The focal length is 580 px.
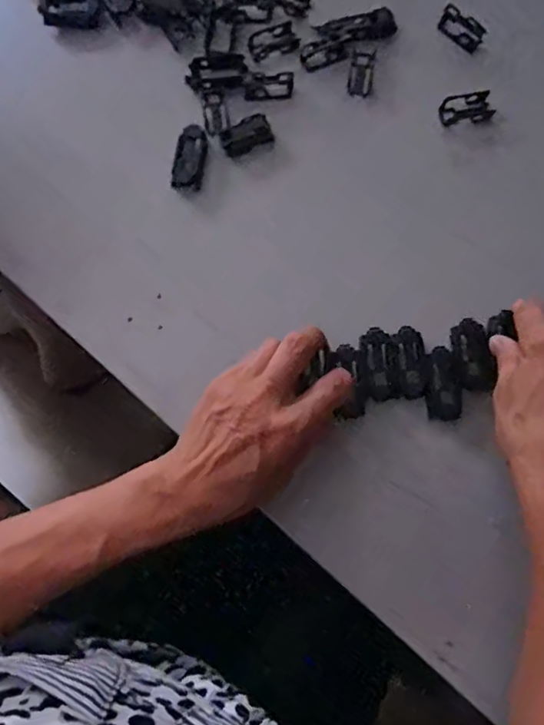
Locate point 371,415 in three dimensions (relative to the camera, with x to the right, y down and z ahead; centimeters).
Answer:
(7.0, 3.7, 40.8)

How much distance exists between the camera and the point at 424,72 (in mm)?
467

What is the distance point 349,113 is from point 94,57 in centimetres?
21.2

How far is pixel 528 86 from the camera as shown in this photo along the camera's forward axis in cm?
45.9

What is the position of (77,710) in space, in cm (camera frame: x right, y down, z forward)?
(-7.5, 13.5, 22.5)

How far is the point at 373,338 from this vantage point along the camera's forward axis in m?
0.409

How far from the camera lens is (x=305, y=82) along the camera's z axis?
1.525ft

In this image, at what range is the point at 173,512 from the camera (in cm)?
34.9

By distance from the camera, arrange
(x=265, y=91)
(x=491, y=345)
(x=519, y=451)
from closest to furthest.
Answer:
(x=519, y=451) → (x=491, y=345) → (x=265, y=91)

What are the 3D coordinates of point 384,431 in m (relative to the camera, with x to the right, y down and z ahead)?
(0.079, 0.048, 0.408)

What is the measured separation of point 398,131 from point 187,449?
11.89 inches

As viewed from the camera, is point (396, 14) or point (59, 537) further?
point (396, 14)

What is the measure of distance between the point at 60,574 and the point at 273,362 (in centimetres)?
17.6

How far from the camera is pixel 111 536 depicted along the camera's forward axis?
0.345m

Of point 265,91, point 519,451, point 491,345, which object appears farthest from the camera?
point 265,91

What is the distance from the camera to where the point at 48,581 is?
13.25 inches

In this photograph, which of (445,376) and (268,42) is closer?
(445,376)

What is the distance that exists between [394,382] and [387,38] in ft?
0.937

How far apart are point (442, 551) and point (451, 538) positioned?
1.1 cm

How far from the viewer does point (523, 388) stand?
0.333m

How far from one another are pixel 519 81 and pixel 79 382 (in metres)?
0.774

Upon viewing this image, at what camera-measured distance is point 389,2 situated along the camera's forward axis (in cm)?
48.4
